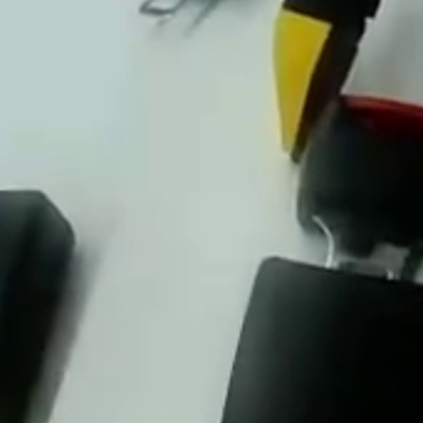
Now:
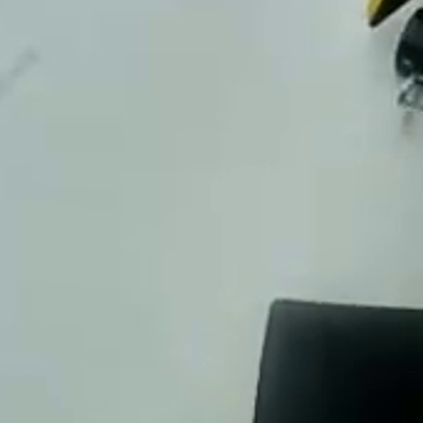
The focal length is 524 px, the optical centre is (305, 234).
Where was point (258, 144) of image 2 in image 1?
[15, 74]
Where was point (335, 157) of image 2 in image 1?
[68, 76]
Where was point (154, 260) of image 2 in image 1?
out of view
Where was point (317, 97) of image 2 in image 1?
[80, 24]
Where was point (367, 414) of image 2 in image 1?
out of view
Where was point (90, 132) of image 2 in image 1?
out of view
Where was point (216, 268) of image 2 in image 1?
out of view
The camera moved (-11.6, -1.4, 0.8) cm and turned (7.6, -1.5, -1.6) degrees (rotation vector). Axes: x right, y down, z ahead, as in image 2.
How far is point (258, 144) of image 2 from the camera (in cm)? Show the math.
Same point in image 1: (15, 74)
Lens distortion: too large to triangulate
Depth ≈ 22.8 cm
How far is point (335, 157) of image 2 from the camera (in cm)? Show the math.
Same point in image 1: (68, 76)
Lens distortion: too large to triangulate
Depth ≈ 22.3 cm
